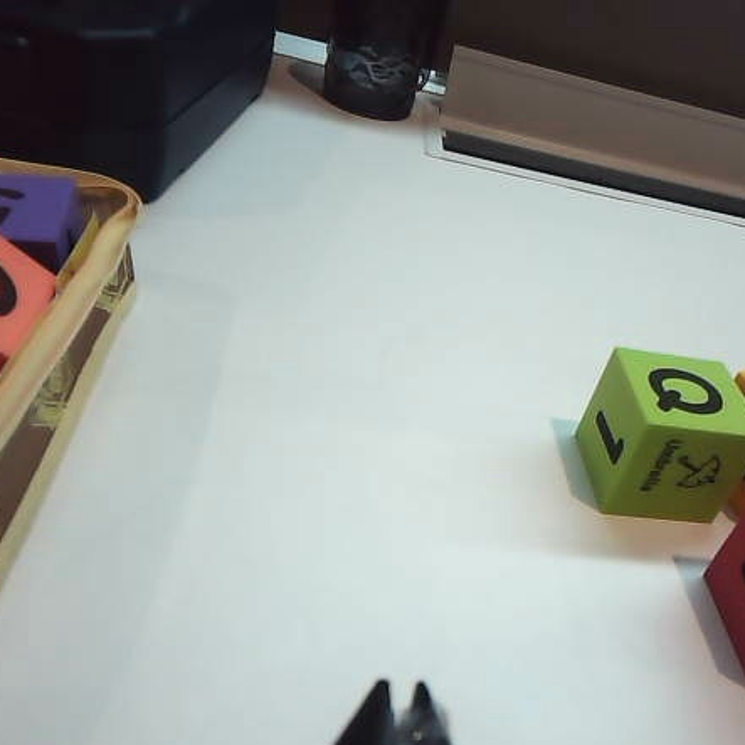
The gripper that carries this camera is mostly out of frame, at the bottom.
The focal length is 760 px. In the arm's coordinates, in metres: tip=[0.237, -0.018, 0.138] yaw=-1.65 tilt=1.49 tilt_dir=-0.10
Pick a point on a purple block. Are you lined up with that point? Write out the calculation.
Purple block: pixel (22, 209)
Where the gripper would land if it went straight down: below the picture
Offset right in the picture ≈ -0.153 m
Offset up in the picture ≈ 0.218 m
Picture right, in the arm's axes = (cos(yaw), sin(yaw)) = (cos(-1.65), sin(-1.65)) = (-0.079, -0.997)
Picture up, in the arm's axes = (-sin(yaw), cos(yaw)) = (0.997, -0.079)
Move = offset right * picture right + offset up * picture up = -0.153 * (-0.079, -0.997) + 0.218 * (0.997, -0.079) = (0.229, 0.135) m
Target = tip + move = (0.237, -0.018) + (0.229, 0.135) = (0.466, 0.117) m
Length of the move = sqrt(0.229^2 + 0.135^2) = 0.266 m
Lined up (within 0.02 m)? 0.266 >= 0.02, so no
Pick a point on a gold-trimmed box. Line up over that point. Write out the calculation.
Gold-trimmed box: pixel (22, 438)
Where the gripper would land if it went straight down: below the picture
Offset right in the picture ≈ -0.114 m
Offset up in the picture ≈ 0.129 m
Picture right, in the arm's axes = (cos(yaw), sin(yaw)) = (cos(-1.65), sin(-1.65)) = (-0.079, -0.997)
Picture up, in the arm's axes = (-sin(yaw), cos(yaw)) = (0.997, -0.079)
Move = offset right * picture right + offset up * picture up = -0.114 * (-0.079, -0.997) + 0.129 * (0.997, -0.079) = (0.138, 0.103) m
Target = tip + move = (0.237, -0.018) + (0.138, 0.103) = (0.375, 0.085) m
Length of the move = sqrt(0.138^2 + 0.103^2) = 0.172 m
Lined up to begin with (within 0.02 m)? 0.172 >= 0.02, so no
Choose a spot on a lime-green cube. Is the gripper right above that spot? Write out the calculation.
Lime-green cube: pixel (670, 431)
Where the gripper would land if it went straight down: below the picture
Offset right in the picture ≈ 0.097 m
Offset up in the picture ≈ 0.175 m
Picture right, in the arm's axes = (cos(yaw), sin(yaw)) = (cos(-1.65), sin(-1.65)) = (-0.079, -0.997)
Picture up, in the arm's axes = (-sin(yaw), cos(yaw)) = (0.997, -0.079)
Move = offset right * picture right + offset up * picture up = 0.097 * (-0.079, -0.997) + 0.175 * (0.997, -0.079) = (0.167, -0.111) m
Target = tip + move = (0.237, -0.018) + (0.167, -0.111) = (0.404, -0.129) m
Length of the move = sqrt(0.167^2 + (-0.111)^2) = 0.201 m
Lined up (within 0.02 m)? 0.201 >= 0.02, so no
